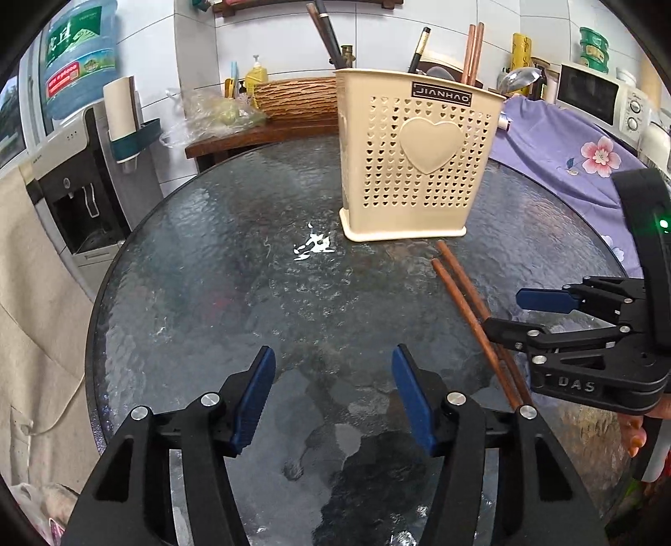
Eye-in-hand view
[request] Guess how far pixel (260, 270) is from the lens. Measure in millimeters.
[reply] 220 mm
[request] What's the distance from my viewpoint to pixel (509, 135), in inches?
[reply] 22.6 in
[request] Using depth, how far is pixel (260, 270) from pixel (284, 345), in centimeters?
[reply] 8.1 cm
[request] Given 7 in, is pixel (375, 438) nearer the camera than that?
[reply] yes
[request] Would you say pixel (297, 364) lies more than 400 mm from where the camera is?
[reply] no
